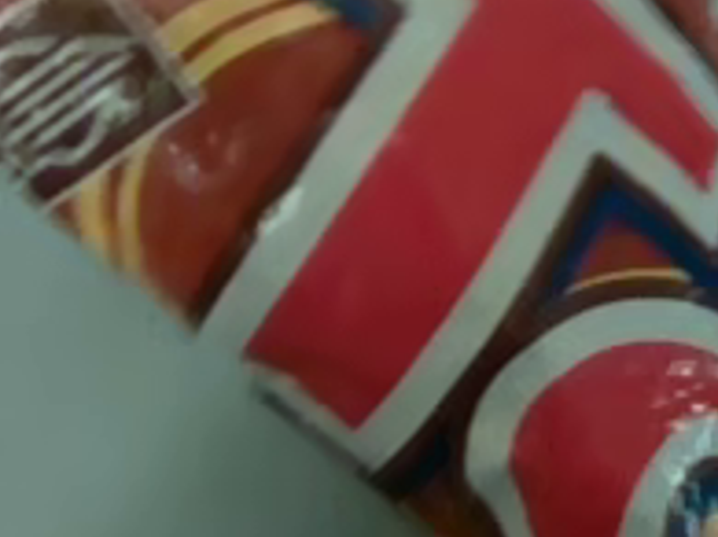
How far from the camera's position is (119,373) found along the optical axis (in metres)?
0.285

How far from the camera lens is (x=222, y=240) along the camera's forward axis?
0.079 meters

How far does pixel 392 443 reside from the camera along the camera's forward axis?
8.0cm

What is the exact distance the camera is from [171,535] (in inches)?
11.17

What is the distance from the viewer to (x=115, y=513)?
11.10 inches

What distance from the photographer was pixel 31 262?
0.282 metres

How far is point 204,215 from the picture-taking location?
0.261ft

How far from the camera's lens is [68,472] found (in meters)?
0.281
